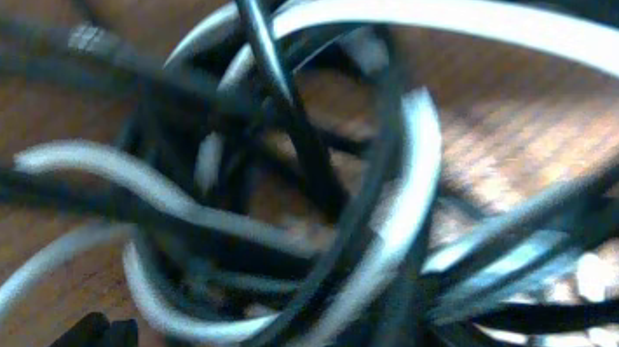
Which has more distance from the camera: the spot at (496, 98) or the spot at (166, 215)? The spot at (496, 98).
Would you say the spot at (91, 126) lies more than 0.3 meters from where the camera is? No.
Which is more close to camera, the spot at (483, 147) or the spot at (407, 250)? The spot at (407, 250).
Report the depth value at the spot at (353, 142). 0.125 meters.
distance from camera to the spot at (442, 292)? 0.086 meters.
